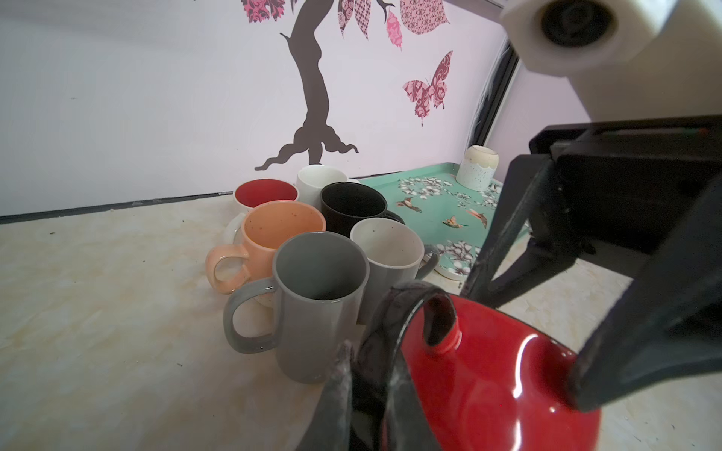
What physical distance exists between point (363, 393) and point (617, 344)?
0.249ft

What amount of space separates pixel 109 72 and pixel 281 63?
243 mm

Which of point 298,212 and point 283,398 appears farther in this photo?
point 298,212

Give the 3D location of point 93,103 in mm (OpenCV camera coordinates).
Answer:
(-380, -145, 351)

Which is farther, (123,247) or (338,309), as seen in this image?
(123,247)

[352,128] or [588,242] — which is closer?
[588,242]

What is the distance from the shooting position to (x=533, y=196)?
0.395 ft

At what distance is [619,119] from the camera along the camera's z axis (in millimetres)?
108

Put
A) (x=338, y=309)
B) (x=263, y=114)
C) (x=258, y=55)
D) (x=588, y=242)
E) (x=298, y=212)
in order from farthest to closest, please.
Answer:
1. (x=263, y=114)
2. (x=258, y=55)
3. (x=298, y=212)
4. (x=338, y=309)
5. (x=588, y=242)

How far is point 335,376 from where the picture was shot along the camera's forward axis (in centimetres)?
7.3

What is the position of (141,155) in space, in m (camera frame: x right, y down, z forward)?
(-0.362, -0.090, 0.405)

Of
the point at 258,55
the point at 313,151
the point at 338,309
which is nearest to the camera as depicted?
the point at 338,309

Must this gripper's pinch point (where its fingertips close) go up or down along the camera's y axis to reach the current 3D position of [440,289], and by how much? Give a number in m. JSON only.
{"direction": "up", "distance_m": 0.027}

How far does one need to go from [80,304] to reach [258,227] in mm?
188

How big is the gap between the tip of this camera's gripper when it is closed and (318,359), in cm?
14.7

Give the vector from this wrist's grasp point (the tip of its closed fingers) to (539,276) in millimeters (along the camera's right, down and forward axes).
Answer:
(94, -20, 41)

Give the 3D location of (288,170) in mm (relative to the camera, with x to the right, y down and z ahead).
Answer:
(-170, -92, 561)

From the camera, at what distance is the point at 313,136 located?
1.854 ft

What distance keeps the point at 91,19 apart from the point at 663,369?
22.52 inches

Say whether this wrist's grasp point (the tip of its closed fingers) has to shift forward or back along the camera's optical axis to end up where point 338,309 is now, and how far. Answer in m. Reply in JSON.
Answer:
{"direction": "forward", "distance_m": 0.092}

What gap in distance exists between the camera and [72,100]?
33.8 cm

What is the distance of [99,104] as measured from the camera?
13.96 inches

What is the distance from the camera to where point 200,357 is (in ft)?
0.791

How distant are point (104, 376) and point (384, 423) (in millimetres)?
287

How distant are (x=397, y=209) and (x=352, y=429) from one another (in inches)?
18.82

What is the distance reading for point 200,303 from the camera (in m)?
0.285

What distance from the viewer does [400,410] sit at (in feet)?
0.196
